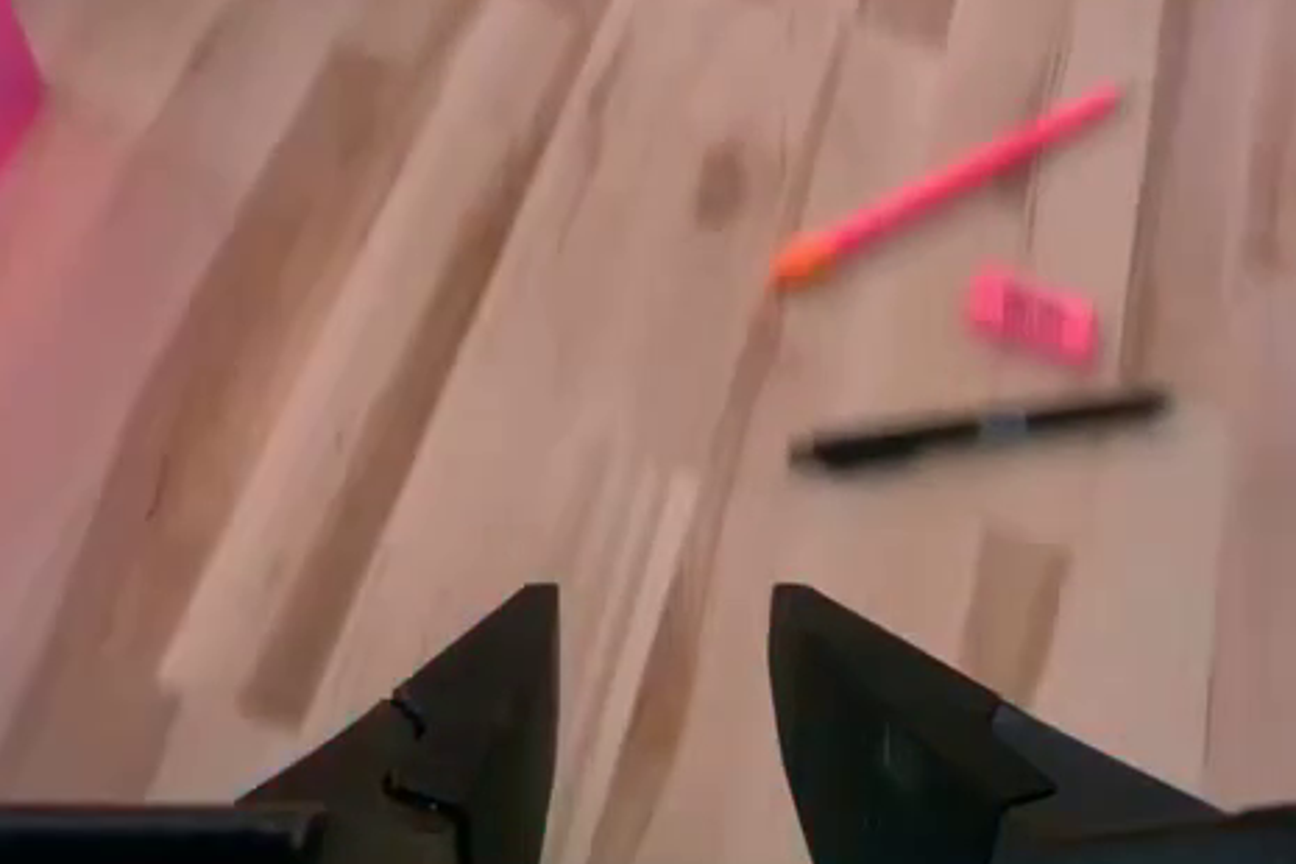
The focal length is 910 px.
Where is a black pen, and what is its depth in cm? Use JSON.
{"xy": [1001, 425], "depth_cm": 30.9}
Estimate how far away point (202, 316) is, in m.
0.292
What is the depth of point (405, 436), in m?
0.287
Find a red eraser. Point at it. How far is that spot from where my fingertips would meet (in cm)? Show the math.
Where the fingertips would meet: pixel (680, 631), depth ≈ 11.0 cm
Red eraser: pixel (1032, 316), depth ≈ 32.5 cm
Forward = object depth − fingertip depth = 32.5 − 11.0 = 21.5 cm
Right of the fingertips ≈ 14.8 cm
Down from the fingertips ≈ -7.6 cm
Distance = √(forward² + right² + down²) = √(21.5² + 14.8² + (-7.6)²) = 27.2 cm
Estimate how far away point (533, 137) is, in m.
0.329
